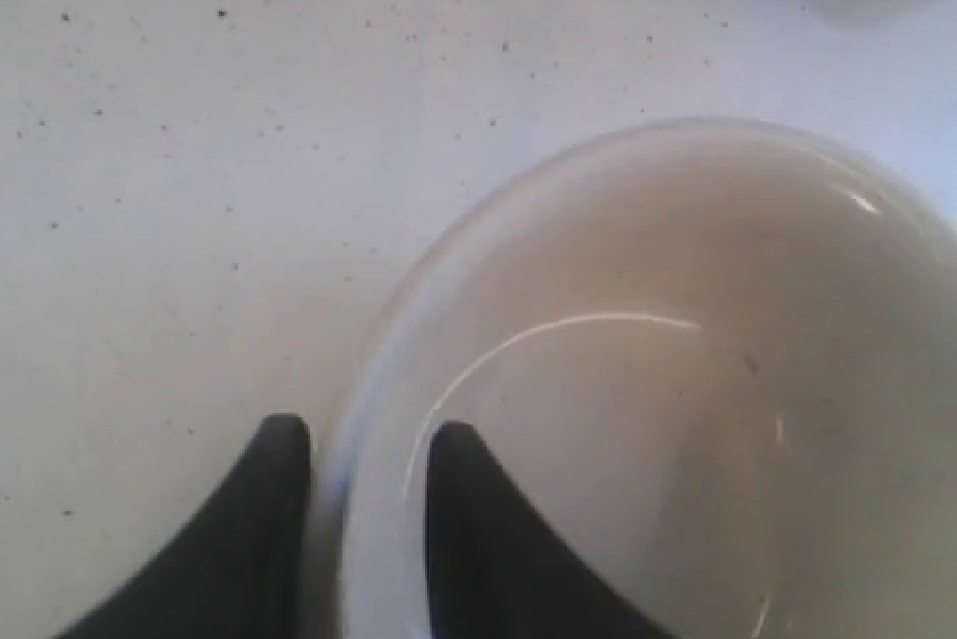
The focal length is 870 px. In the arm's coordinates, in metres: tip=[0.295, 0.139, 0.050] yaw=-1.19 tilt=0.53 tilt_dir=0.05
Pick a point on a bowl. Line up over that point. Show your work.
Bowl: at (673, 431)
Going straight down, the gripper lands at: (334, 492)
Offset right in the picture: about 0.062 m
Offset up in the picture: about 0.012 m
Picture right, in the arm's axes = (cos(yaw), sin(yaw)) = (cos(-1.19), sin(-1.19)) = (0.372, -0.928)
Picture up, in the arm's axes = (-sin(yaw), cos(yaw)) = (0.928, 0.372)
Move = offset right * picture right + offset up * picture up = 0.062 * (0.372, -0.928) + 0.012 * (0.928, 0.372) = (0.034, -0.053) m
New position = tip + move = (0.295, 0.139) + (0.034, -0.053) = (0.329, 0.086) m
Distance to move = sqrt(0.034^2 + (-0.053)^2) = 0.063 m
Lined up already (within 0.02 m)? 0.063 >= 0.02, so no
